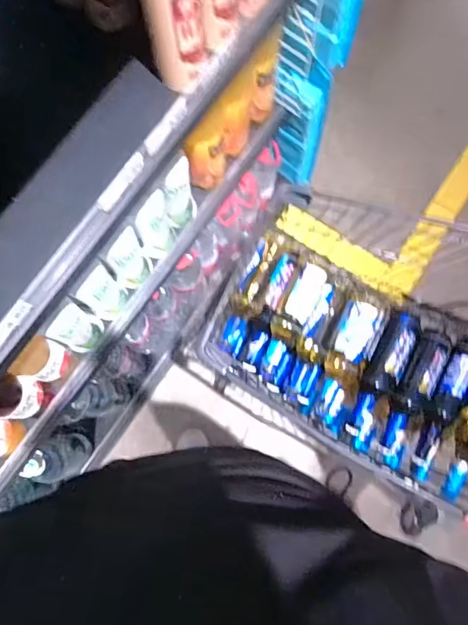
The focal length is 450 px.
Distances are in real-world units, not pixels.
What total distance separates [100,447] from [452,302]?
3.338 ft

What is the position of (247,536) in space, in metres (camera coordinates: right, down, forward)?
(0.008, 0.143, 0.288)

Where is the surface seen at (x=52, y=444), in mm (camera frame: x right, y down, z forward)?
(-467, 340, 1165)

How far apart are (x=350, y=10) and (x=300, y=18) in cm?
9.6

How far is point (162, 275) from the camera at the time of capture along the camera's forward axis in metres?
1.03

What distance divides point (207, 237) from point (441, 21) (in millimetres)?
1671

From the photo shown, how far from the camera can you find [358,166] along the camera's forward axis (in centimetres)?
194.8

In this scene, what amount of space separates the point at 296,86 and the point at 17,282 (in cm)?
75.6

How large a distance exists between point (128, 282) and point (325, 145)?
4.449ft

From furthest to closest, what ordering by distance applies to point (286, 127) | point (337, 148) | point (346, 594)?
point (337, 148) → point (286, 127) → point (346, 594)

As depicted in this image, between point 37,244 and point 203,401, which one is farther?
point 203,401

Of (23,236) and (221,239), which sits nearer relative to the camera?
(23,236)

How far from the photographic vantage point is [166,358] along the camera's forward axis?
52.66 inches

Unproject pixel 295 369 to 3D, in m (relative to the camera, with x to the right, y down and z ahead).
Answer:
(0.126, 0.118, 0.929)

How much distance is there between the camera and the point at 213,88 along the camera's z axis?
707mm

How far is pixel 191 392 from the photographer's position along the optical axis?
152.4cm

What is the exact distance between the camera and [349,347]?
91.4 centimetres

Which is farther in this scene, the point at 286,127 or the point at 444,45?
the point at 444,45

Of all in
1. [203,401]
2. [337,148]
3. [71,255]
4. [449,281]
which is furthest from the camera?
[337,148]

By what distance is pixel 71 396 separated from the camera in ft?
3.20

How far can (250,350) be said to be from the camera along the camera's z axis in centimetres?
96.1

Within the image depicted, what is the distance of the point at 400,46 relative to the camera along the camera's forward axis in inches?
84.00

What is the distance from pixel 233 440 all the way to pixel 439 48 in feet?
6.35
